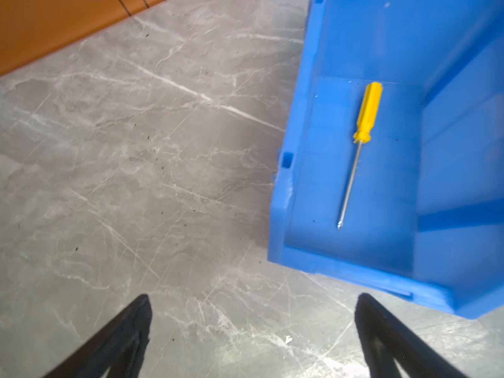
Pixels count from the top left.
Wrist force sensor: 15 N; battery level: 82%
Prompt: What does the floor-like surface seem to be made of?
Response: Grey marble or marble-look material

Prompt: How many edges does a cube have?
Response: A cube has 12 edges.

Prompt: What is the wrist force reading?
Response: The wrist force sensor reads 15 N.

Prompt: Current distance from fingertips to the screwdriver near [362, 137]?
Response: ~0.216 m.

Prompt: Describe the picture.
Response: A yellow-handled screwdriver lies in a blue bin on a grey marbled surface, with two dark gripper fingers at the bottom and something orange-brown in the top left corner.

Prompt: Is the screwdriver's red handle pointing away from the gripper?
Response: The screwdriver's handle is yellow, not red, and it does point away from the gripper.

